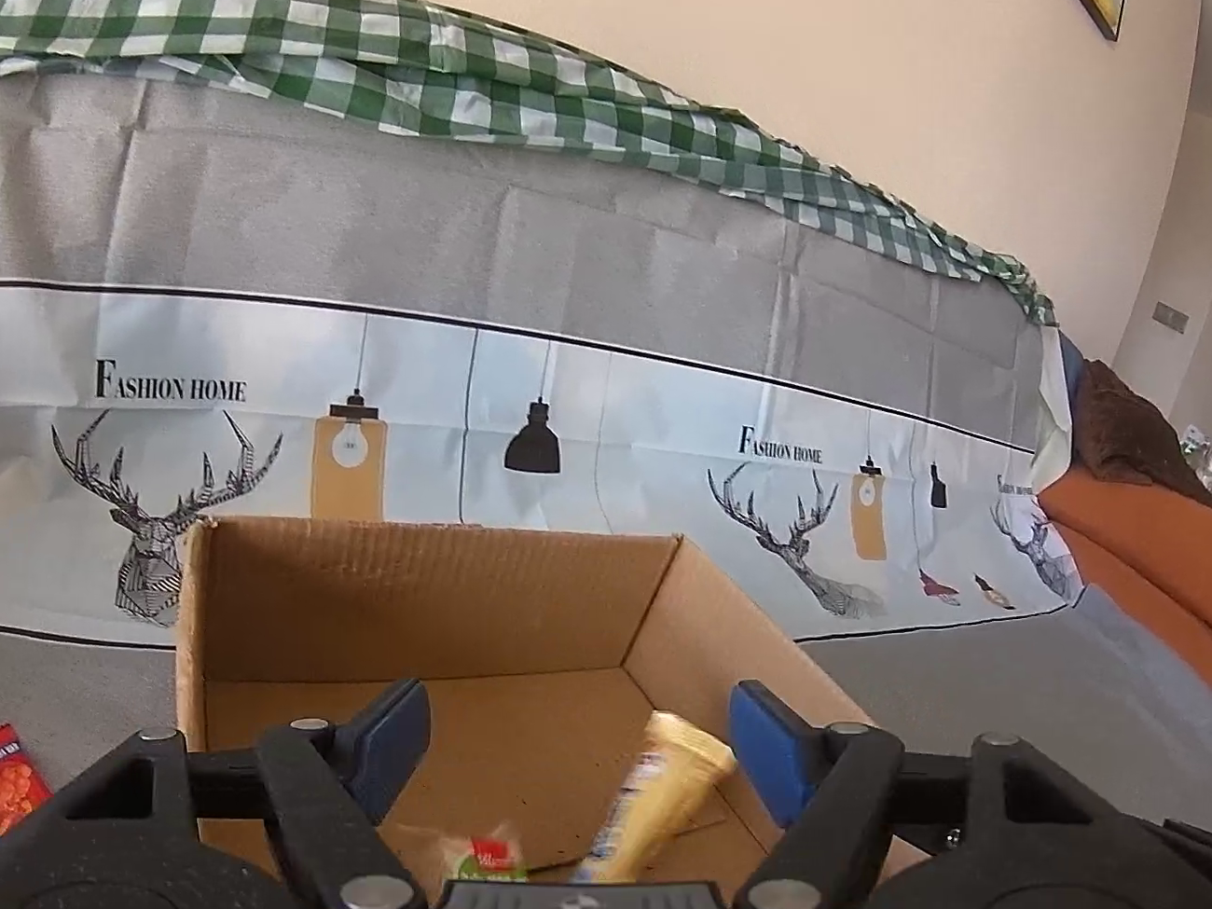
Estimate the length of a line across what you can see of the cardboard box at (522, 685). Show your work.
Actual size ≈ 15.3 cm
Endpoints: (515, 829), (530, 532)
Size in the image = √((530 - 515)² + (829 - 532)²) = 297 px
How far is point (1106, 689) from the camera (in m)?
0.703
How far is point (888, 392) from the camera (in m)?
0.827
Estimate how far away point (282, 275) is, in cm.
47.6
